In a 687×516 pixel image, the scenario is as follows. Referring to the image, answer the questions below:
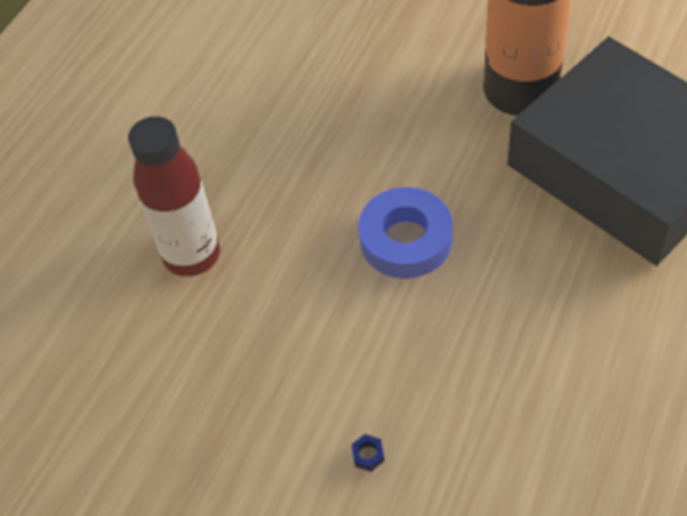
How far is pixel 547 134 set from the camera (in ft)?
2.469

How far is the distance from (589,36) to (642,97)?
12.6 centimetres

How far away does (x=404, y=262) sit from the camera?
74.0 cm

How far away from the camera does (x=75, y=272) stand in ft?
2.553

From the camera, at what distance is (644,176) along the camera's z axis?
0.726 meters

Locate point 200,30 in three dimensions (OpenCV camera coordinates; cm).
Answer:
(-12.0, -19.0, 90.5)

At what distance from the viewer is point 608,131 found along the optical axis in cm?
75.0

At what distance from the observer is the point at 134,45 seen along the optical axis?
90.0 centimetres

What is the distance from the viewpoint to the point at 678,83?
0.771 metres

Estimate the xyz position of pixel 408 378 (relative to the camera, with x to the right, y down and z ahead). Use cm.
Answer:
(4.3, 7.9, 71.2)

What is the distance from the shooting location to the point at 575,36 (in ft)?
2.864
